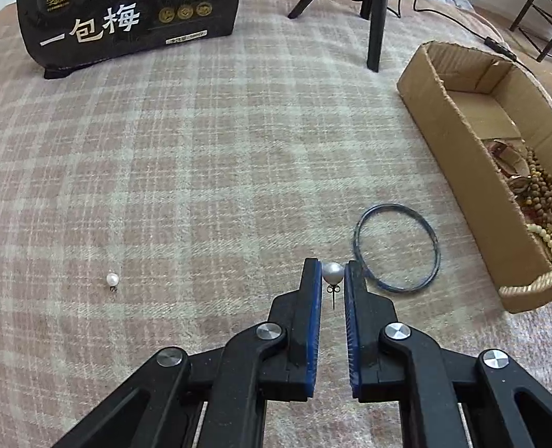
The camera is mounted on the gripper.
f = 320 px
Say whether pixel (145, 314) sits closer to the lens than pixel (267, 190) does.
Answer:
Yes.
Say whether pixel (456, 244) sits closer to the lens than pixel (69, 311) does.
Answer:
No.
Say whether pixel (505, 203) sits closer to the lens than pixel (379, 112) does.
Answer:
Yes.
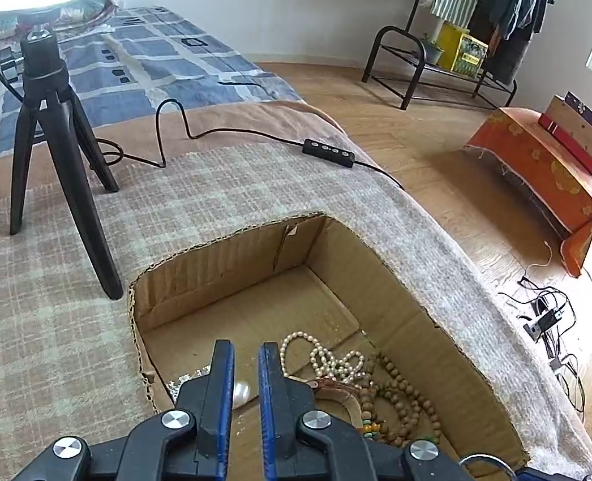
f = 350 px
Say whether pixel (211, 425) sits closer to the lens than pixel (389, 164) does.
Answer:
Yes.
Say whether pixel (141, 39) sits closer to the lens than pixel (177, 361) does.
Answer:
No.
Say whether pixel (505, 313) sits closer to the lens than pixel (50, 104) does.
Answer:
No.
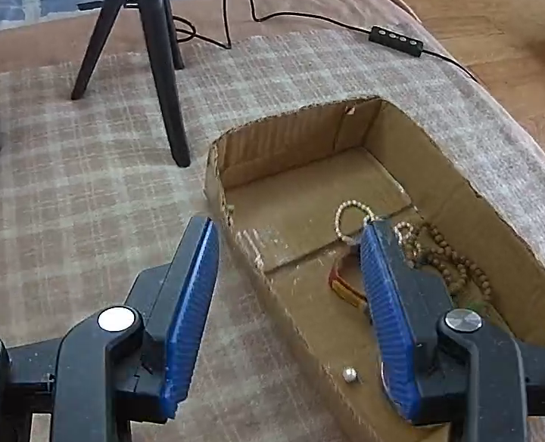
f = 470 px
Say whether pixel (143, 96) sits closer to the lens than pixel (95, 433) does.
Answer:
No.
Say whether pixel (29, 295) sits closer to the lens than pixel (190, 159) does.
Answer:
Yes.
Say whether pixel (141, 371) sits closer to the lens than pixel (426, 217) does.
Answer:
Yes.
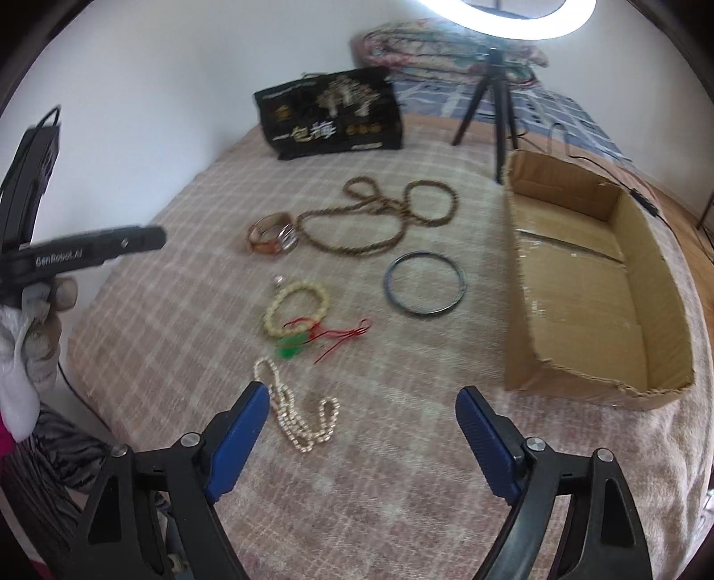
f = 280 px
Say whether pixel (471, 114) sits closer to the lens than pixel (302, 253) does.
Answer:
No.
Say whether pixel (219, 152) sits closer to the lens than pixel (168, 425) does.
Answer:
No.
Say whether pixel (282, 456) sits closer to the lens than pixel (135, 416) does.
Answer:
Yes.
